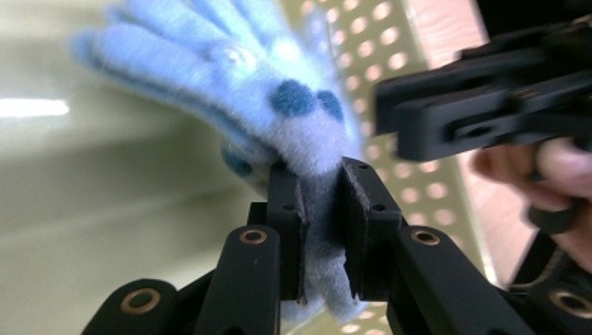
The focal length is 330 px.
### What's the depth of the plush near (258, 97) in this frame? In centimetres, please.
About 8.3 centimetres.

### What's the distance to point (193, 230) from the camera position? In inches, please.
6.3 inches, roughly.

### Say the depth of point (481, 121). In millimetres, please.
Somewhere near 126 millimetres.

